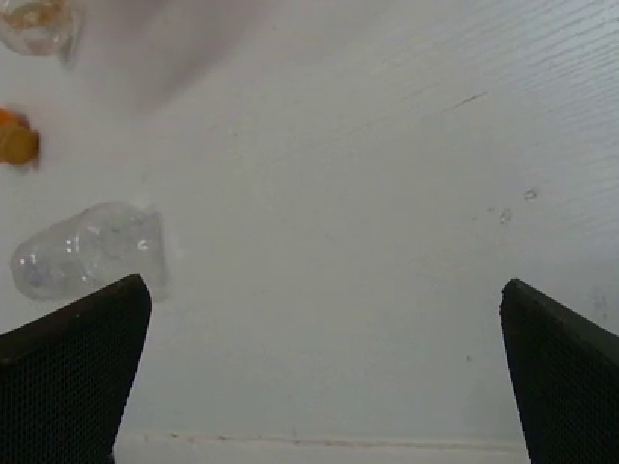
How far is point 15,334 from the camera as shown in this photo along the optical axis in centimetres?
10.5

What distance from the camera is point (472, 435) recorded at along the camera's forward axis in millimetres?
269

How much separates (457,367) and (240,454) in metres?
0.19

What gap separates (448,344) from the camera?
0.908 feet

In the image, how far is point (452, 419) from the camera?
27.7 cm

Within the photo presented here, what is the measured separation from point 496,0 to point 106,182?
15.17 inches

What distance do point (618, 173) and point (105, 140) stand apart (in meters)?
0.43

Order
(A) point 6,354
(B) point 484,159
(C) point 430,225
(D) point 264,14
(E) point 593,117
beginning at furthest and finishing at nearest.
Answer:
(D) point 264,14 → (C) point 430,225 → (B) point 484,159 → (E) point 593,117 → (A) point 6,354

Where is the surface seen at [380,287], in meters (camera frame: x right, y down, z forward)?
(0.037, 0.028, 0.306)

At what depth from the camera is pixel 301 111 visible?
1.124 ft

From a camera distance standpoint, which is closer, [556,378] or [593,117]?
[556,378]

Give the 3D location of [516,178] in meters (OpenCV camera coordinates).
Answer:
(0.088, -0.023, 0.246)

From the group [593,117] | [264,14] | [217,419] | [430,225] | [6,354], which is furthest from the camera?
[217,419]

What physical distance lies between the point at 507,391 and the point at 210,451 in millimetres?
249

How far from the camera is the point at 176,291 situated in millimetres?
454

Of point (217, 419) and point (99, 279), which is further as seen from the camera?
point (99, 279)

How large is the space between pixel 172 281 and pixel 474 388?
264 millimetres

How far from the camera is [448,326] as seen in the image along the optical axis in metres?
0.28

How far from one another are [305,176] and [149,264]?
197 mm

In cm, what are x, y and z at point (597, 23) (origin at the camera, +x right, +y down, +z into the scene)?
(11.0, -8.0, 21.7)

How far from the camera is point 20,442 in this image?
0.315ft

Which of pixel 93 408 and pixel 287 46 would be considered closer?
pixel 93 408

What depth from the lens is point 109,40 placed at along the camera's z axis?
0.51m
